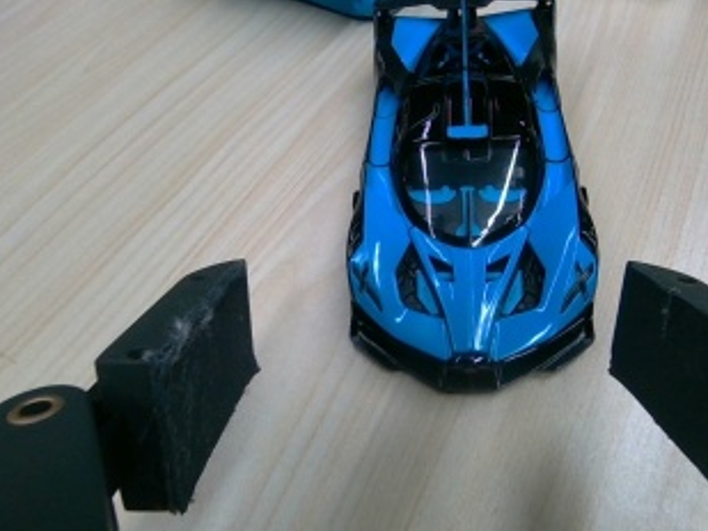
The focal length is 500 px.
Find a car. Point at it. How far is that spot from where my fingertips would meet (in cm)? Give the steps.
Where the fingertips would meet: pixel (431, 289), depth: about 11.4 cm
Car: pixel (473, 243), depth: about 13.4 cm
Ahead = object depth - fingertip depth = 13.4 - 11.4 = 2.0 cm
Right of the fingertips: about 1.3 cm
Down from the fingertips: about -1.1 cm
Straight-line distance = sqrt(ahead^2 + right^2 + down^2) = sqrt(2.0^2 + 1.3^2 + (-1.1)^2) = 2.6 cm
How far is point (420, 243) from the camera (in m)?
0.14
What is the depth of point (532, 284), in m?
0.13
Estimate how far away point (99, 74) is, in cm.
24.5
